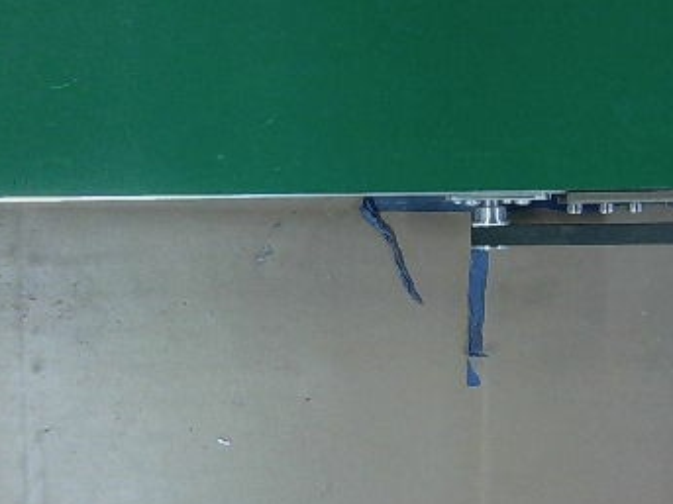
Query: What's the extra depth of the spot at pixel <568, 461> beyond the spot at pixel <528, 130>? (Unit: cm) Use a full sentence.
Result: The spot at pixel <568, 461> is more remote from the camera than the spot at pixel <528, 130> by 7.4 centimeters.
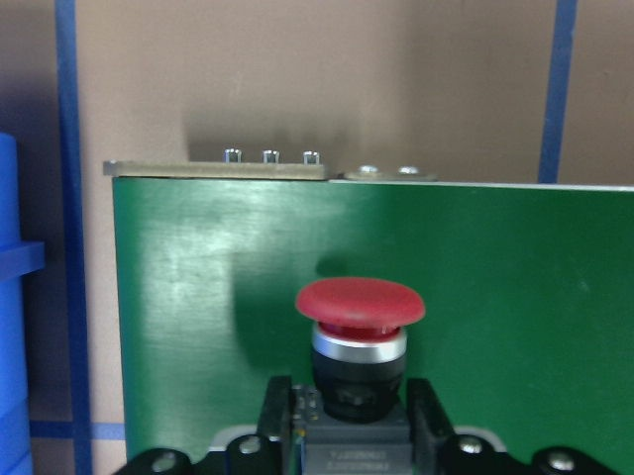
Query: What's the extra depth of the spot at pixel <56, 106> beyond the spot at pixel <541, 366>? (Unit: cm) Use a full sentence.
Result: The spot at pixel <56, 106> is more remote from the camera than the spot at pixel <541, 366> by 4.9 centimeters.
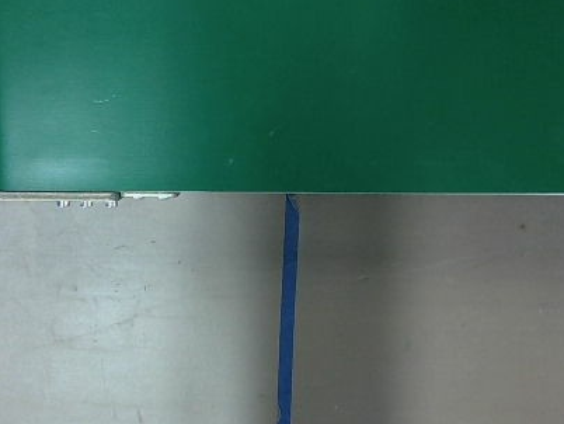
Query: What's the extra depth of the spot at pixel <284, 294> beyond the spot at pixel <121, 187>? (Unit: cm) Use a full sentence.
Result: The spot at pixel <284, 294> is more remote from the camera than the spot at pixel <121, 187> by 9.1 centimeters.
